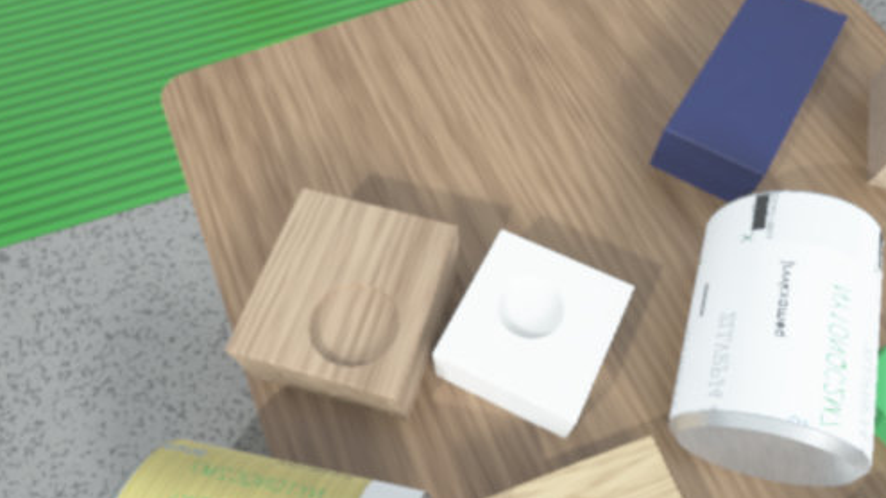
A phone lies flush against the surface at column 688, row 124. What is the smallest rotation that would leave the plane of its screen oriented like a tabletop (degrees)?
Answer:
0
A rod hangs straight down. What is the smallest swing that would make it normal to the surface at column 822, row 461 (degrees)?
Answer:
90
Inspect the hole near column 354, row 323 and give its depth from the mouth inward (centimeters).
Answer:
0.5
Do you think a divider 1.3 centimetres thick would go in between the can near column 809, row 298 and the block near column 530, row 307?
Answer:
yes
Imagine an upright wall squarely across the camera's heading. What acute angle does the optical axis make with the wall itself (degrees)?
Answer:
29
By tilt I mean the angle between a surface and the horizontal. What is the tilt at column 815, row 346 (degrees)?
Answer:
0
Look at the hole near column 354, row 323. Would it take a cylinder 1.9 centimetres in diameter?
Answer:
yes
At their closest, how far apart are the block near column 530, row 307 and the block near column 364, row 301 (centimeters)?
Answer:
0.7
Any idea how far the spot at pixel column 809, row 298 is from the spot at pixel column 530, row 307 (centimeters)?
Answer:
11.5
